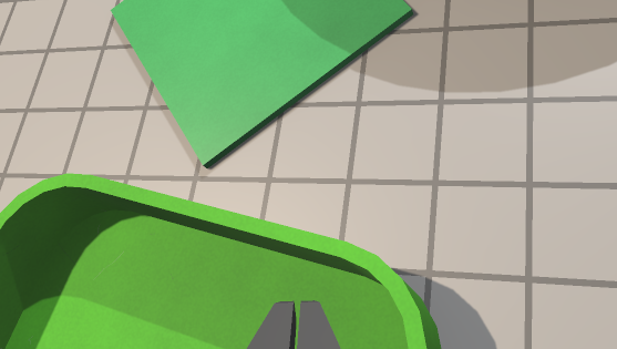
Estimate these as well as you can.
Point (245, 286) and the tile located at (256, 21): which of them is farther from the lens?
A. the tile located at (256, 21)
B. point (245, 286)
A.
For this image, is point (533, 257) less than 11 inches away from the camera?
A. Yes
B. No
A.
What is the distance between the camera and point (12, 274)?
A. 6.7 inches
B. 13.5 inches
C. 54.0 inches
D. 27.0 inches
A.
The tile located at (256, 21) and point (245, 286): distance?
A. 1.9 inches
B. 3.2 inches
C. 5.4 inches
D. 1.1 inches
B.
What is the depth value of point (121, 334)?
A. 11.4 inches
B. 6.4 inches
B.
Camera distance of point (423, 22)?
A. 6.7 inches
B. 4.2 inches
A.
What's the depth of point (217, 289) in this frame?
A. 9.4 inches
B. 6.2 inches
B.
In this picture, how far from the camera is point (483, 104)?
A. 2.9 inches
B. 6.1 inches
B.
